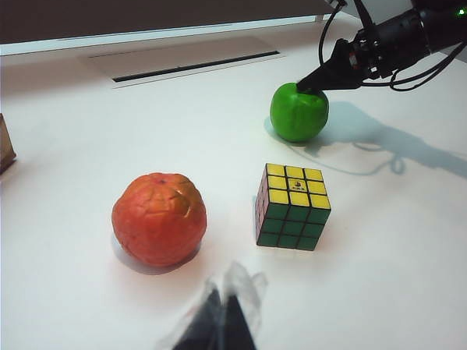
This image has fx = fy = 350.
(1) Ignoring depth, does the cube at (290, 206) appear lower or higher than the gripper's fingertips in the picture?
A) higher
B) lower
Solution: A
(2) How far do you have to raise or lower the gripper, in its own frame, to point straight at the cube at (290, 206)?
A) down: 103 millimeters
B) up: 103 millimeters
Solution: A
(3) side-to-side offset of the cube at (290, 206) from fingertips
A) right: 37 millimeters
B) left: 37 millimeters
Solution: A
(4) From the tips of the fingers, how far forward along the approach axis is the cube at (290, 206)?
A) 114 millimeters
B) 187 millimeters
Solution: B
